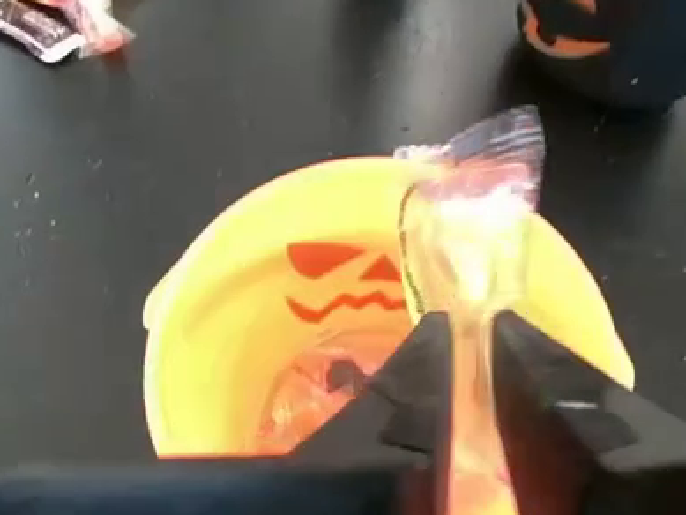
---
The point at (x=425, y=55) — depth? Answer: That's 417 mm.
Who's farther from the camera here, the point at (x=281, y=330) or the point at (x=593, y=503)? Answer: Looks like the point at (x=281, y=330).
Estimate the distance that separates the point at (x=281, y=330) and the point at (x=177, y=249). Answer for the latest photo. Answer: They're about 89 mm apart.
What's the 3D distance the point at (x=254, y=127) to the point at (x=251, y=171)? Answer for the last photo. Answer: About 37 mm, straight-line.
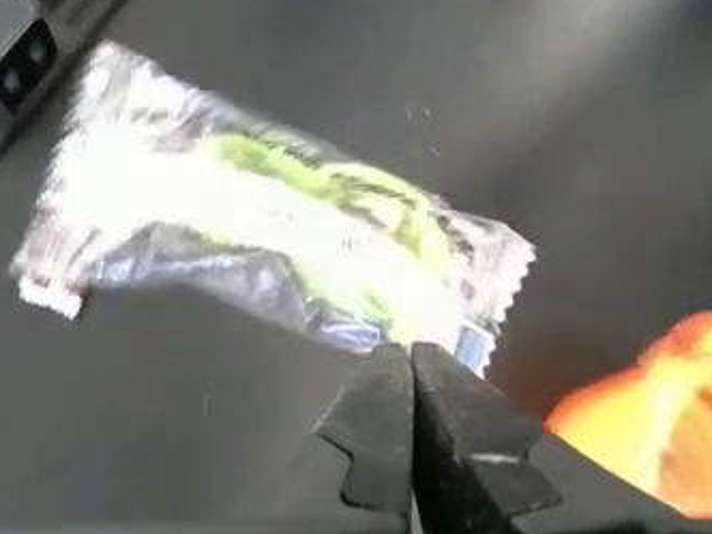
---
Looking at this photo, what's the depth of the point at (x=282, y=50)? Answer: Around 371 mm.
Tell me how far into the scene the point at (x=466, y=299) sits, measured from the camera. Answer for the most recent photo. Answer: It's roughly 363 mm from the lens.
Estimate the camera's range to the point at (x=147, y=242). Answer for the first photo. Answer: Depth: 330 mm.
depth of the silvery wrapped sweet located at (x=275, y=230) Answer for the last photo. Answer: Estimated at 347 mm.
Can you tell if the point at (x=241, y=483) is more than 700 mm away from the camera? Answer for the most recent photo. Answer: No.
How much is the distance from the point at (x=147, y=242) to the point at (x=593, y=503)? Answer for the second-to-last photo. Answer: The distance is about 304 mm.
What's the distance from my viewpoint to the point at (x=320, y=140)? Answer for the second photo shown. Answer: The point at (x=320, y=140) sits about 365 mm away.
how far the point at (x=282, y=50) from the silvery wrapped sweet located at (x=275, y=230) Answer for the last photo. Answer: Just about 101 mm.
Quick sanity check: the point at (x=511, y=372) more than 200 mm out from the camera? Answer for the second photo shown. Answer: Yes.
